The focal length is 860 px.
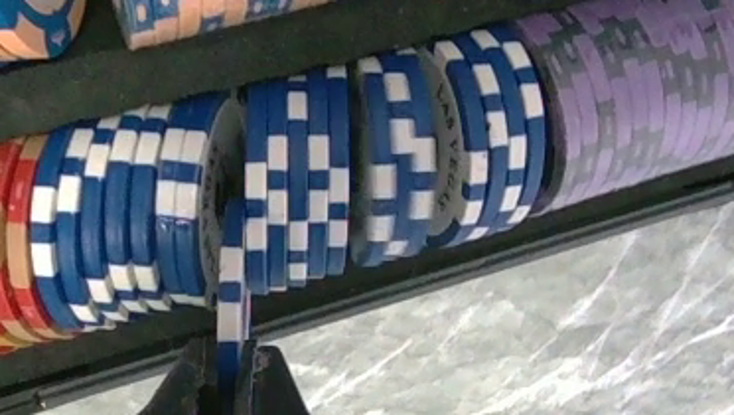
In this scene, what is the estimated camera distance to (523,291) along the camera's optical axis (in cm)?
27.1

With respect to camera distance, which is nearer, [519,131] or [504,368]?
[519,131]

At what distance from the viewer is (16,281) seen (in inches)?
5.00

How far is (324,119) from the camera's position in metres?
0.139

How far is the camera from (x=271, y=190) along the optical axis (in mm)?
136

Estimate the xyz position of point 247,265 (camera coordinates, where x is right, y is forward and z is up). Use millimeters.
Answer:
(-20, 139, -10)

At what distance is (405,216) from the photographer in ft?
0.475

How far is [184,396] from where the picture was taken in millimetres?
112

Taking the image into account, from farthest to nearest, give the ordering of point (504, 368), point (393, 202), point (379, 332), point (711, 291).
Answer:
point (711, 291) → point (504, 368) → point (379, 332) → point (393, 202)

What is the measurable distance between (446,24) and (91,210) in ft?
0.218

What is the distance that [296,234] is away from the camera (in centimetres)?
13.9

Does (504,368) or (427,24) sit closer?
(427,24)

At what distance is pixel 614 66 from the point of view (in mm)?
153

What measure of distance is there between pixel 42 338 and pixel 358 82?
68mm

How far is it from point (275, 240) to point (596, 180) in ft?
0.197

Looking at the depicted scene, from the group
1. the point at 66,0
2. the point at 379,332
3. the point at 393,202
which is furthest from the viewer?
the point at 379,332

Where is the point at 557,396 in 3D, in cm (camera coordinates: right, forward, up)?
(6.6, 30.7, -6.7)

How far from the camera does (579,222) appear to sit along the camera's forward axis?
0.619 feet

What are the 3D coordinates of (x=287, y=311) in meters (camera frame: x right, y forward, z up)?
(-0.016, 0.167, -0.020)

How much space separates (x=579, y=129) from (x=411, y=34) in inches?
1.29

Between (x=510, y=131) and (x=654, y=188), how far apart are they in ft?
0.194

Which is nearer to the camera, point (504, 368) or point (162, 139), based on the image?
point (162, 139)

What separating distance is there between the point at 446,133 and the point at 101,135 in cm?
5.6
